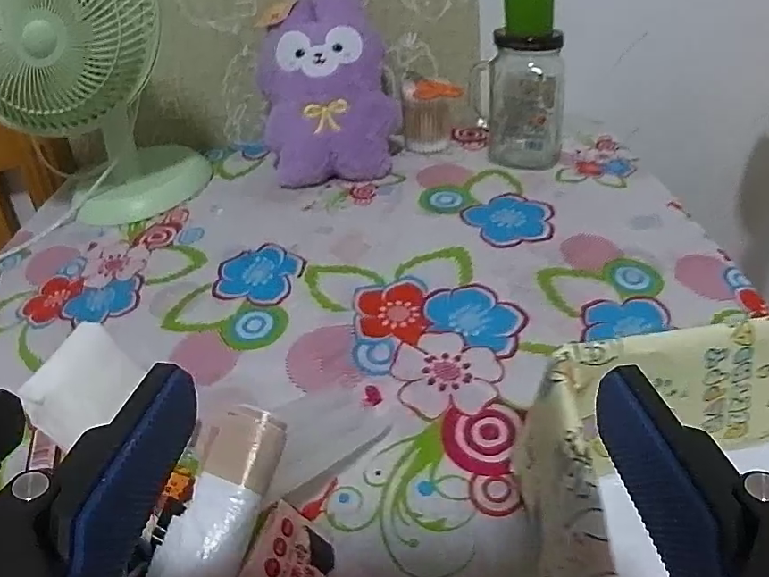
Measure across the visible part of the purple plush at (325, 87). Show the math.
True size ≈ 12.4 cm
Opposite edges: (264, 95), (380, 81)
Apparent size = √((380 - 264)² + (95 - 81)²) = 117 px
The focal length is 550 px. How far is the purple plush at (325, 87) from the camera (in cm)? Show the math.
Distance from the camera = focal length · true size / apparent size = 550 · 12.4 / 117 = 58.3 cm
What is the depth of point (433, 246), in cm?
45.5
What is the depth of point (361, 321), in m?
0.38
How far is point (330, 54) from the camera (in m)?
0.55
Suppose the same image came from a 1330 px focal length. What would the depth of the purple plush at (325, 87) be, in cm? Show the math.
Distance from the camera = focal length · true size / apparent size = 1330 · 12.4 / 117 = 141.0 cm
